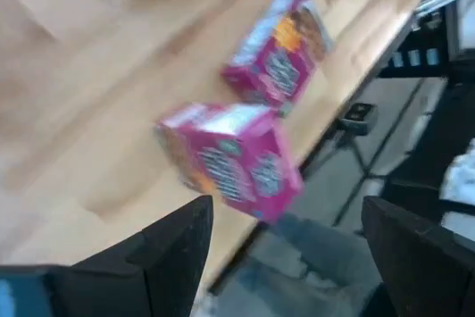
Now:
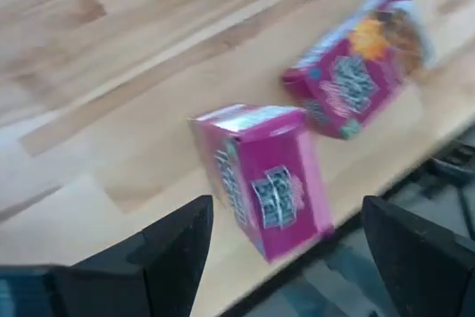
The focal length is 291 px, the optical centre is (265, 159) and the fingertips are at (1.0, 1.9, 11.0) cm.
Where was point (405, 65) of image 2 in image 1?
[315, 51]
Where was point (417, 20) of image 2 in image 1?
[316, 14]
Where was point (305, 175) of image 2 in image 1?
[282, 155]
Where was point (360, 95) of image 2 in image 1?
[288, 80]
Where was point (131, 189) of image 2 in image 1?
[111, 200]
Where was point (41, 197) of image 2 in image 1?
[30, 230]
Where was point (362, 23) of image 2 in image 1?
[281, 23]
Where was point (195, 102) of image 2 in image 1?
[155, 108]
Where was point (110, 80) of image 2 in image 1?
[75, 105]
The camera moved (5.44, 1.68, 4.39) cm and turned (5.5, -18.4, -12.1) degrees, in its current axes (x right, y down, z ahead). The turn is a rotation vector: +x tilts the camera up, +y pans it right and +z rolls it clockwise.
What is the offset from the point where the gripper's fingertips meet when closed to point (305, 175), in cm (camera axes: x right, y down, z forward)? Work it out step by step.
Match in image 1: (282, 155)
Lens distortion: small
Corrected for the turn = (282, 155) rotated by (-5.5, 18.4, 12.1) degrees = (378, 198)
Shift in x = 378 - 305 = 73 px
Pixels from centre = 378 - 265 = 113 px
Depth = (focal length · move right - pixels from centre · move ahead) / shift = (291 · 5.44 - 113 · 4.39) / 73 = (1583.04 - 496.07) / 73 = 1086.97 / 73 = 14.9 cm
Right of the camera = (x - centre x) · depth / focal length = (305 - 265) · 14.9 / 291 = 2.0 cm
Down from the camera = (y - centre y) · depth / focal length = (175 - 159) · 14.9 / 291 = 0.8 cm
From the fingertips = (right, down, depth) - fingertips = (2.0, 0.8, 14.9) - (1.0, 1.9, 11.0) = (1.0, -1.1, 3.9) cm
Between the fingers? no
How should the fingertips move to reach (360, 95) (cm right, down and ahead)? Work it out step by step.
Match in image 1: (288, 80)
Lens distortion: small
Corrected for the turn = (288, 80) rotated by (-5.5, 18.4, 12.1) degrees = (401, 121)
Shift in x = 401 - 360 = 41 px
Pixels from centre = 401 - 265 = 136 px
Depth = (focal length · move right - pixels from centre · move ahead) / shift = (291 · 5.44 - 136 · 4.39) / 41 = (1583.04 - 597.04) / 41 = 986 / 41 = 24.0 cm
Right of the camera = (x - centre x) · depth / focal length = (360 - 265) · 24.0 / 291 = 7.8 cm
Down from the camera = (y - centre y) · depth / focal length = (95 - 159) · 24.0 / 291 = -5.3 cm
From the fingertips = (right, down, depth) - fingertips = (7.8, -5.3, 24.0) - (1.0, 1.9, 11.0) = (6.8, -7.2, 13.0) cm
Between the fingers? no
